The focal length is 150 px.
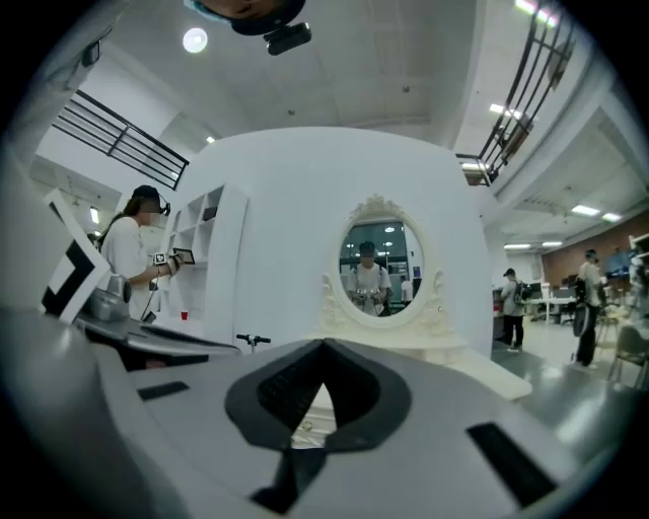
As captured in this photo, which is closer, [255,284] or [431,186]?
[431,186]

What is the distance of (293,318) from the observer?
34.43 inches

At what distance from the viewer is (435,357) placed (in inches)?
19.22

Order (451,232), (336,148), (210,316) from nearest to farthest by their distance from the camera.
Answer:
(451,232) → (210,316) → (336,148)

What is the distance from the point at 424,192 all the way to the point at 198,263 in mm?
1605

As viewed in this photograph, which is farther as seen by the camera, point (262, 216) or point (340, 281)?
point (262, 216)

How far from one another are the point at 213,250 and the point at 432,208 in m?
1.397

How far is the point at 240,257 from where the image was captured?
1.105m

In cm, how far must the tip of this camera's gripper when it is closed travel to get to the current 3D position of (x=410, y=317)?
71.4

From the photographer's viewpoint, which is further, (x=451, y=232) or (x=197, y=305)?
(x=197, y=305)

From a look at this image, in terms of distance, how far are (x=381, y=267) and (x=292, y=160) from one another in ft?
3.700

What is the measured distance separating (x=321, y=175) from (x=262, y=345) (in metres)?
1.234

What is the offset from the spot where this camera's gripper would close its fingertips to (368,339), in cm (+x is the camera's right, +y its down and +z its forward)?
(20.5, 30.9, 55.8)

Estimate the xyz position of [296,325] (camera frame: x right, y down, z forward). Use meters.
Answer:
(-0.177, 0.377, 0.860)

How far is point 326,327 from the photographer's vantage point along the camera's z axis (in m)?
0.777

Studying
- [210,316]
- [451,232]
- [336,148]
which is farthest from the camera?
[336,148]

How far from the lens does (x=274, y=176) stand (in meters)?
1.170

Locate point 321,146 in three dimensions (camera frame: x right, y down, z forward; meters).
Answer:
(-0.038, -0.960, 1.088)

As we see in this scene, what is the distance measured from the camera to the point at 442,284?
2.113 ft

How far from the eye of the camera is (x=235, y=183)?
133.9 cm

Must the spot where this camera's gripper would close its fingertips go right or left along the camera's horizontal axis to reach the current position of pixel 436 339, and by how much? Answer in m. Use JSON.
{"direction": "right", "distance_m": 0.504}

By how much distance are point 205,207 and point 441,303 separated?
175.4 cm

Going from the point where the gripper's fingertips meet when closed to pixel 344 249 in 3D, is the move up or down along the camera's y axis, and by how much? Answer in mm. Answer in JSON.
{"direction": "up", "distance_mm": 124}

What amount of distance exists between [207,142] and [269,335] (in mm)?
5151

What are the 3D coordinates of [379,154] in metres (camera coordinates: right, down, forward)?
(0.373, -0.756, 0.910)

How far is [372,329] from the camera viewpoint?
69.9 centimetres

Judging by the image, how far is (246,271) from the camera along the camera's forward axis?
1058 mm
